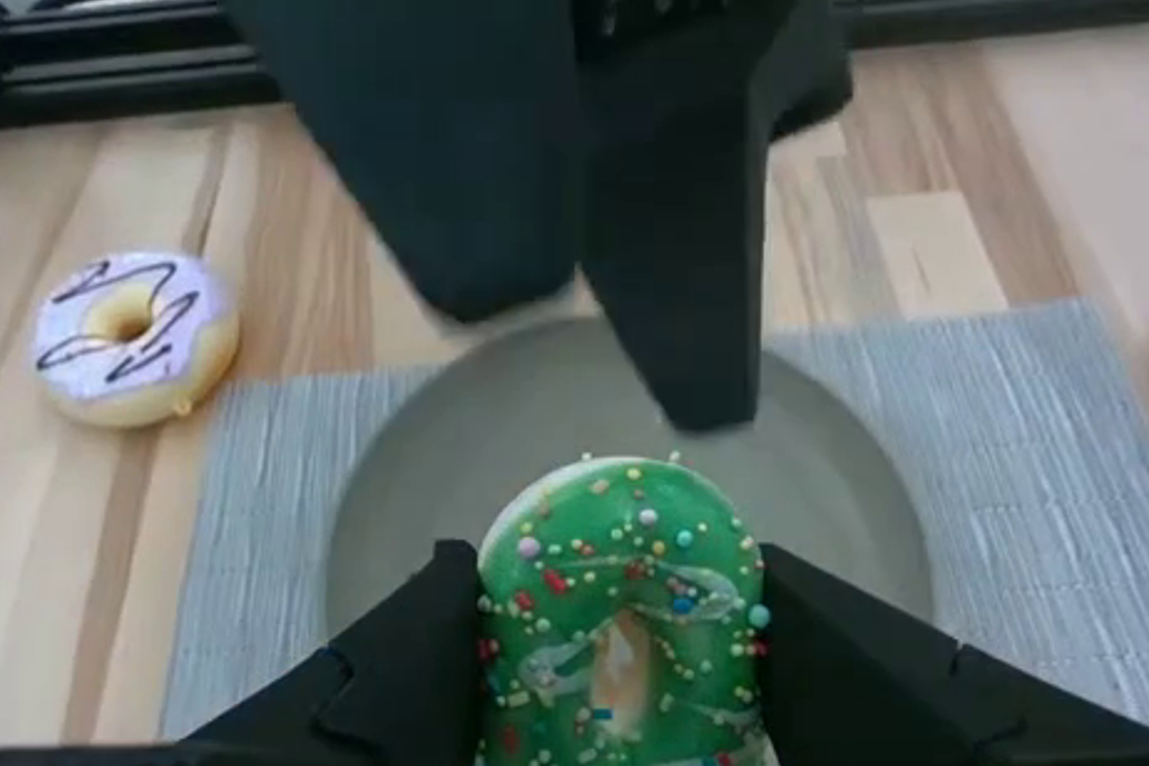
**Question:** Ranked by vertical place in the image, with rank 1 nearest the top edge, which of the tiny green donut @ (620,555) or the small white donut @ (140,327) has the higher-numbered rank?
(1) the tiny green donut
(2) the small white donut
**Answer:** 1

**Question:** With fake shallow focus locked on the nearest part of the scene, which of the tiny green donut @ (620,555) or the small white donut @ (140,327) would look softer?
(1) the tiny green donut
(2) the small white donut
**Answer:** 2

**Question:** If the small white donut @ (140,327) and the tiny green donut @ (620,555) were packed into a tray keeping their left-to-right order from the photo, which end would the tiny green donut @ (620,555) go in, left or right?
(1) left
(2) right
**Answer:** 2

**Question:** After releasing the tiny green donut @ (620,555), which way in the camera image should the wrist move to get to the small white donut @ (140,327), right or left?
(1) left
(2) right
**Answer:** 1

